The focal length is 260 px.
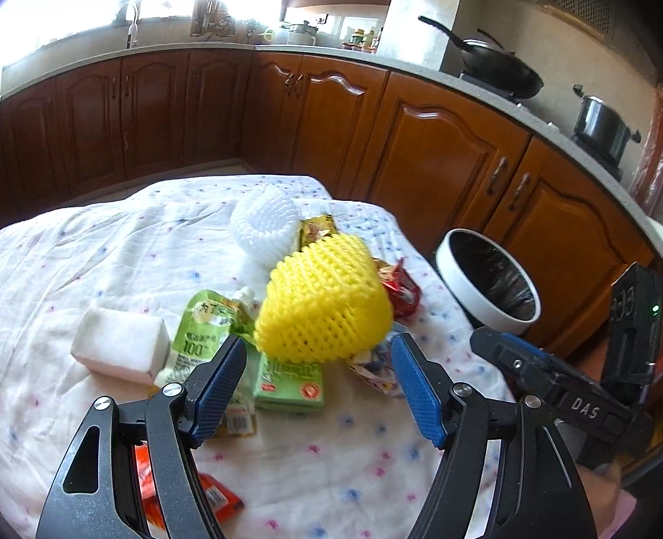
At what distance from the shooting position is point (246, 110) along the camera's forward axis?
4.055 feet

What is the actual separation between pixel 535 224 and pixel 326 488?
0.671m

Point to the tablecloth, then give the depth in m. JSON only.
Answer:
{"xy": [116, 245], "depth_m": 0.232}

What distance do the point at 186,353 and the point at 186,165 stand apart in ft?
4.717

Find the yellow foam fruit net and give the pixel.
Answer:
(323,299)

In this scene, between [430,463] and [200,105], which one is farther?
[200,105]

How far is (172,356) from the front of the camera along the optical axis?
0.504 ft

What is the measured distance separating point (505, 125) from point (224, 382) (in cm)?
70.4

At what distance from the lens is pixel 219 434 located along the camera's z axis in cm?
14.7

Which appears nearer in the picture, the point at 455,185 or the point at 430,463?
the point at 430,463

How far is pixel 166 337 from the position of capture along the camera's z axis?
0.169 metres

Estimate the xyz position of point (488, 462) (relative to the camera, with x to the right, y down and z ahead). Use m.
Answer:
(0.149, 0.177, 0.161)

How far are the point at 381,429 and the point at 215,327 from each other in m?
0.152

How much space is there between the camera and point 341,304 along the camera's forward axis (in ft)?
0.436

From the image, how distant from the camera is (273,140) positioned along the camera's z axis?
1147mm

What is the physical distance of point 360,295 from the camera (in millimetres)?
133

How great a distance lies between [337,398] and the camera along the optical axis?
191 mm

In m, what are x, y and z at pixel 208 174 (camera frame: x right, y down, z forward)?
(-0.698, -0.545, 1.319)
